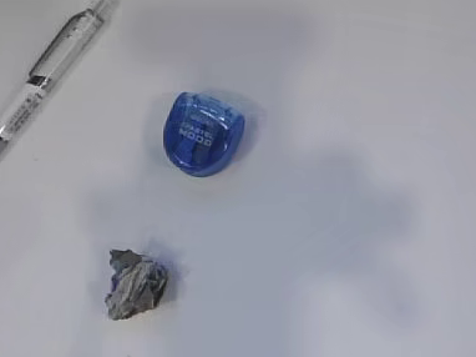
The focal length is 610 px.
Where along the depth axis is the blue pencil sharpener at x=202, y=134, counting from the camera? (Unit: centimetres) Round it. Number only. 31
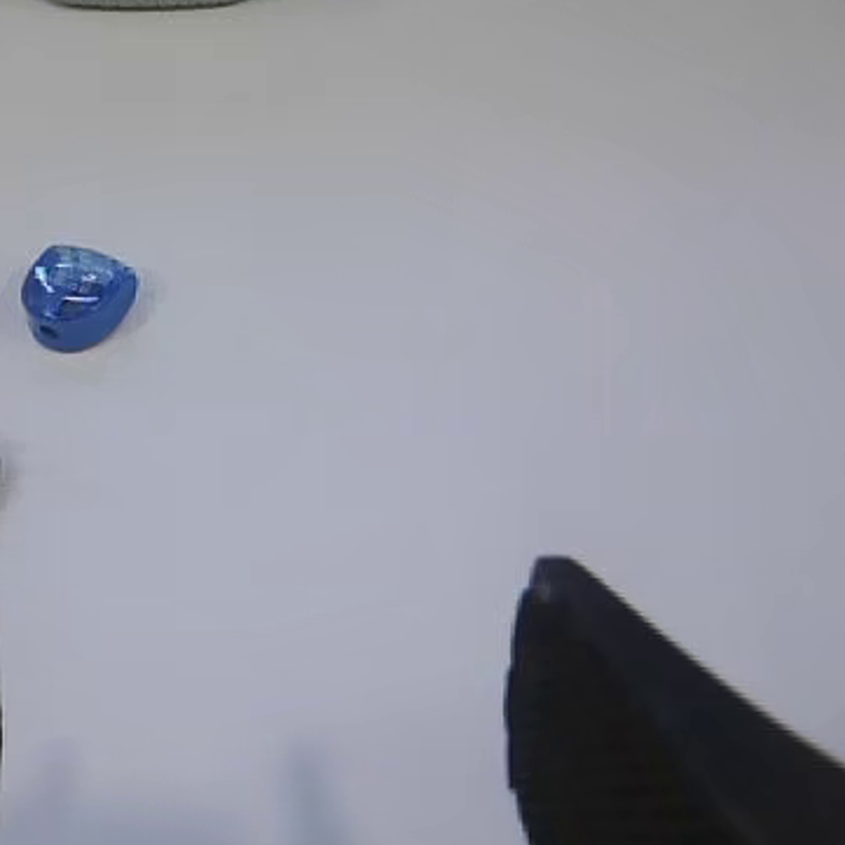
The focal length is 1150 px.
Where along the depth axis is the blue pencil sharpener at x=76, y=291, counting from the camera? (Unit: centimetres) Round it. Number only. 41
